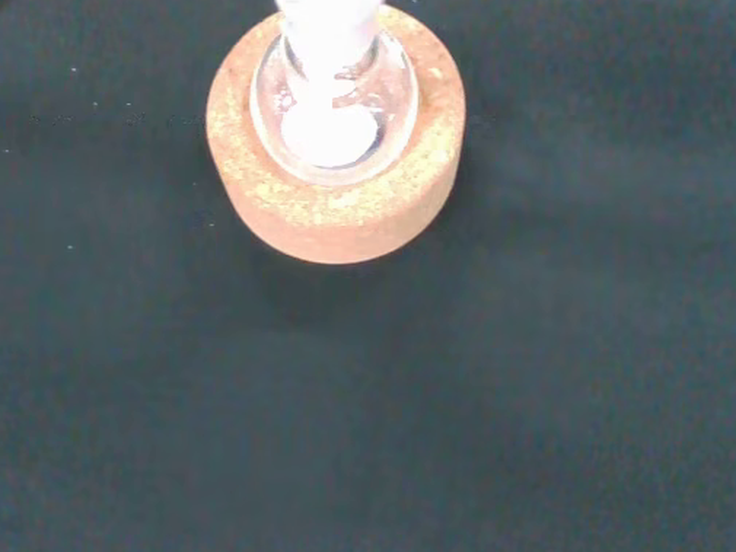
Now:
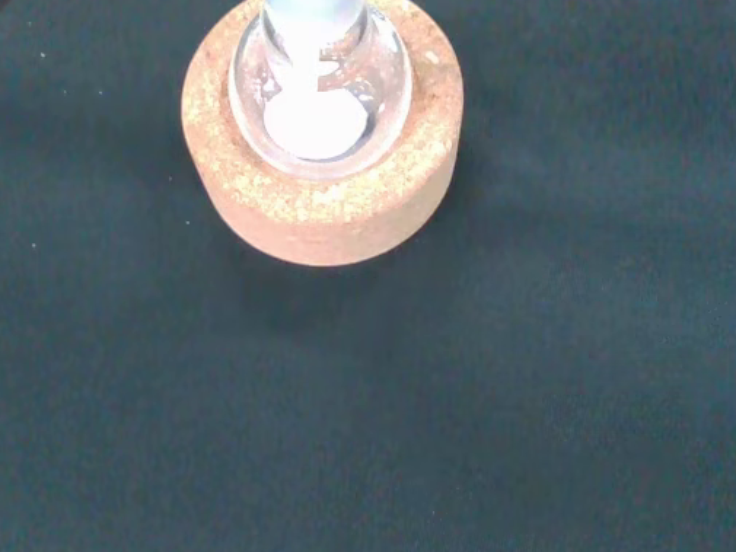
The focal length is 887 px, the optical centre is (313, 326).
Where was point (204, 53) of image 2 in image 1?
[227, 69]
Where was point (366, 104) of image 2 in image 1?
[376, 116]
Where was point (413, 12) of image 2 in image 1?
[419, 30]
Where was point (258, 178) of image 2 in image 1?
[278, 185]
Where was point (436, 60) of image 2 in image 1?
[440, 75]
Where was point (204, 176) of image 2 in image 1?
[228, 185]
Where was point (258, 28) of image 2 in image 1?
[279, 48]
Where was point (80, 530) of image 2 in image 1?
[119, 508]
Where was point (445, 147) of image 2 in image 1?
[448, 156]
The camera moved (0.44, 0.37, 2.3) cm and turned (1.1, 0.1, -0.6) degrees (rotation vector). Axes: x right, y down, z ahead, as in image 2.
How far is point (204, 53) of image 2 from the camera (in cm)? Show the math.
In image 1: (227, 69)
Lens distortion: small
Corrected for the turn = (227, 69) rotated by (-1.1, -0.1, 0.6) degrees = (228, 86)
Parallax in y = 86 - 53 = 33 px
Pixels from centre = 86 - 326 = -240 px
Depth = (focal length * move down - pixels from centre * move ahead) / parallax = (887 * 0.37 - (-240) * 2.3) / 33 = (328.19 - (-552)) / 33 = 880.19 / 33 = 26.7 cm
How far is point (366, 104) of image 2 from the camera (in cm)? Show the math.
In image 1: (376, 116)
Lens distortion: small
Corrected for the turn = (376, 116) rotated by (-1.1, -0.1, 0.6) degrees = (376, 135)
Parallax in y = 135 - 104 = 31 px
Pixels from centre = 135 - 326 = -191 px
Depth = (focal length * move down - pixels from centre * move ahead) / parallax = (887 * 0.37 - (-191) * 2.3) / 31 = (328.19 - (-439.3)) / 31 = 767.49 / 31 = 24.8 cm
